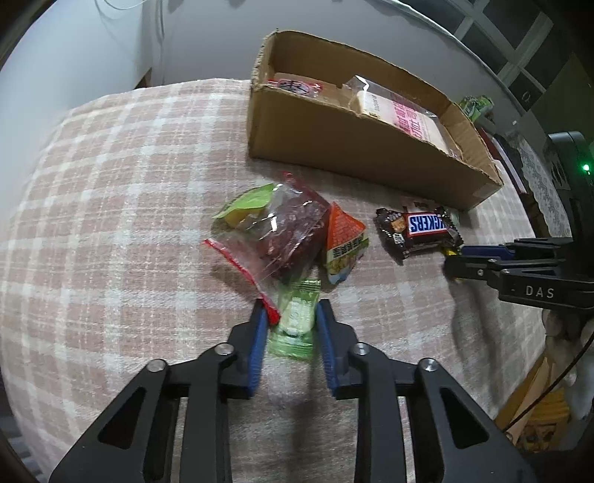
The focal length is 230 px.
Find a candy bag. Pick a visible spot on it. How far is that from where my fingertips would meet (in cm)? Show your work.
Where the fingertips would meet: at (292, 306), depth ≈ 13.1 cm
Candy bag: at (273, 247), depth ≈ 11.0 cm
Forward = object depth − fingertip depth = 11.0 − 13.1 = -2.1 cm
Right of the fingertips ≈ -0.9 cm
Down from the fingertips ≈ -3.5 cm
Distance = √(forward² + right² + down²) = √((-2.1)² + (-0.9)² + (-3.5)²) = 4.2 cm
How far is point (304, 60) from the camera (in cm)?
20.3
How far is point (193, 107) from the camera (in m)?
0.173
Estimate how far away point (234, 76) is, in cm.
51.9
